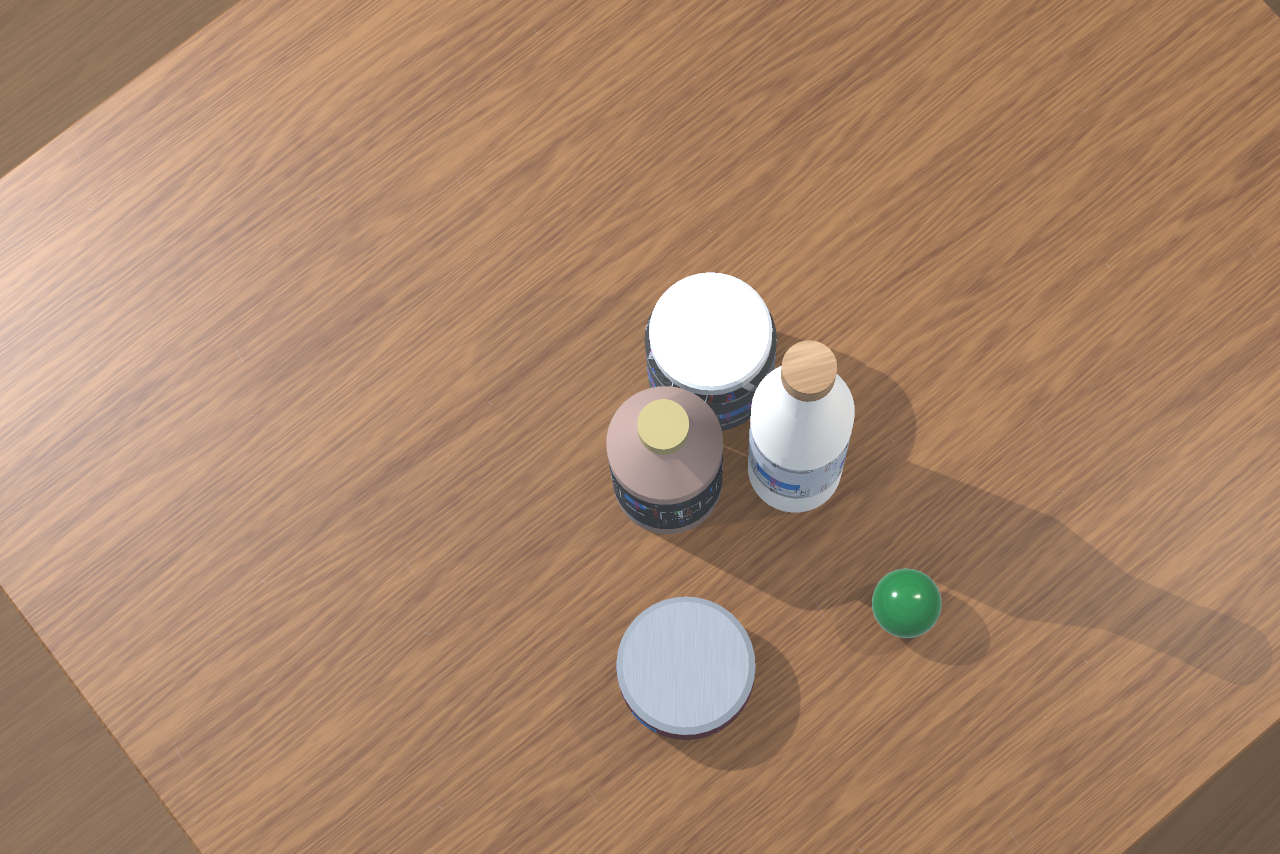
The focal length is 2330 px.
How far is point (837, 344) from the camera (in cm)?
150.2
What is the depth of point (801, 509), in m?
1.47
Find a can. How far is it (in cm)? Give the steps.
Position in the image: (686, 668)
Edges: (686, 597), (686, 739)
Span in pixels = 739 - 597 = 142 px
Actual span ≈ 8.6 cm
Depth = focal length · actual span / span in pixels = 2330 · 8.6 / 142 = 141.1 cm
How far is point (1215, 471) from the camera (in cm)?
147.4
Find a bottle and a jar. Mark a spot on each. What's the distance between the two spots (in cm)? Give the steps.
Bottle: pixel (800, 430), depth ≈ 131.6 cm
Jar: pixel (712, 343), depth ≈ 140.4 cm
Gap across the image ≈ 7.0 cm
Depth gap = 140.4 - 131.6 = 8.8 cm
Total distance = √(gap across the image² + depth gap²) = √(7.0² + 8.8²) = 11.2 cm
